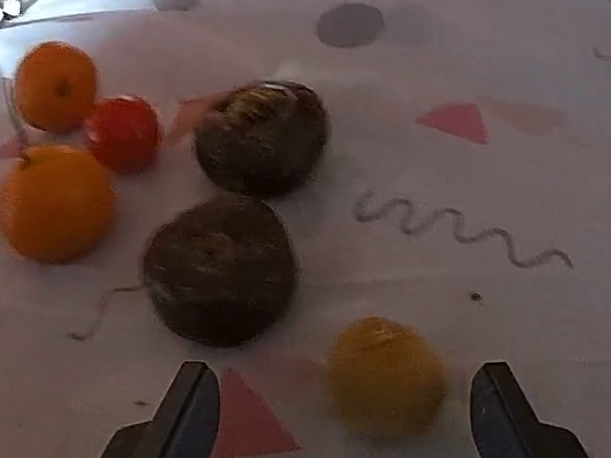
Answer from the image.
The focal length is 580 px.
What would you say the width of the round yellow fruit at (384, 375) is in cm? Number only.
2.7
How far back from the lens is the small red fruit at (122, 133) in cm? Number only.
19.7
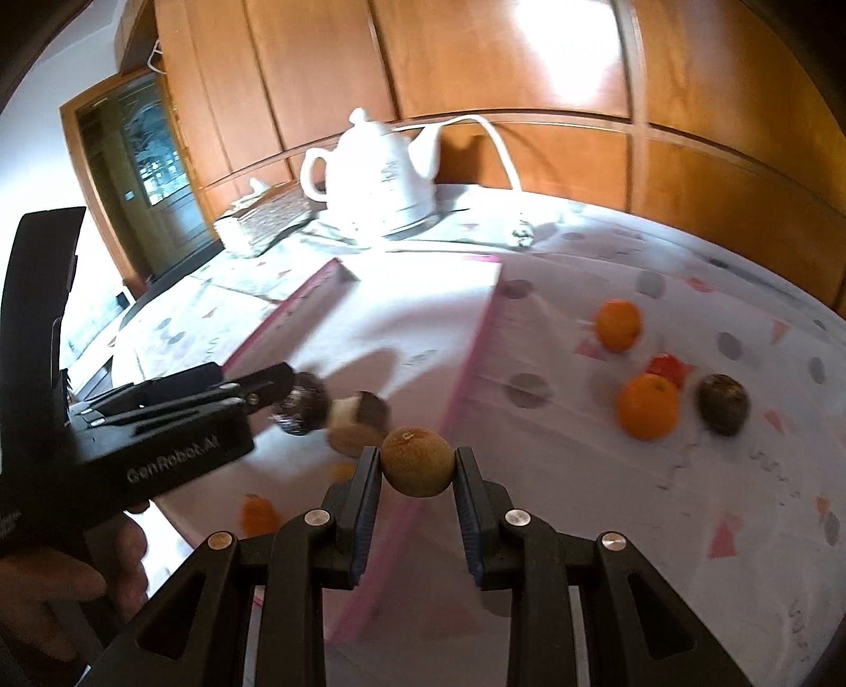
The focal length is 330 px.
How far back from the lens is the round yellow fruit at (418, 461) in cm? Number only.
10.8
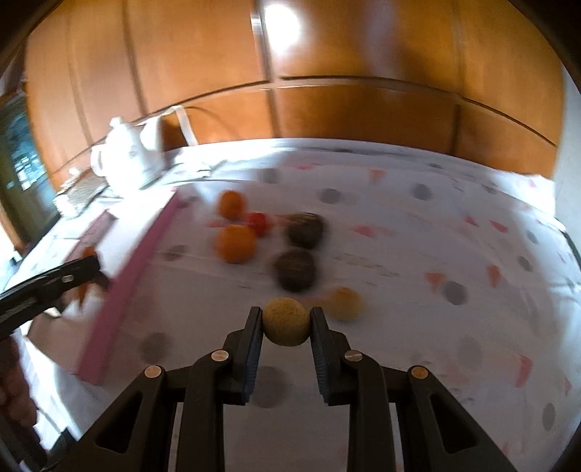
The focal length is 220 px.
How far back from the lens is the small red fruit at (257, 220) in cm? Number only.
24.4
